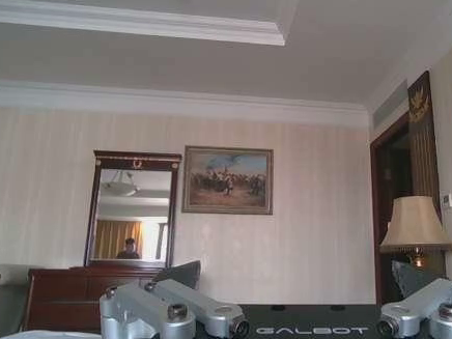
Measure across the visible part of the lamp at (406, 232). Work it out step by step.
Real size ≈ 36.9 cm
Endpoints: (380, 246), (438, 217)
Size in the image = √((438 − 380)² + (246 − 217)²) = 65 px
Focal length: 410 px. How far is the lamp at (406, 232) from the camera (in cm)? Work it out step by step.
Distance from the camera = focal length × real size / size in the image = 410 × 36.9 / 65 = 232.8 cm
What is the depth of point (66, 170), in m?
3.427
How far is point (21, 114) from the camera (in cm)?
348.3
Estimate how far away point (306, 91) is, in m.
3.663
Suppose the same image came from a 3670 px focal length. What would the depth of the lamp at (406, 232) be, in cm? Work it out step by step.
Distance from the camera = focal length × real size / size in the image = 3670 × 36.9 / 65 = 2083.4 cm
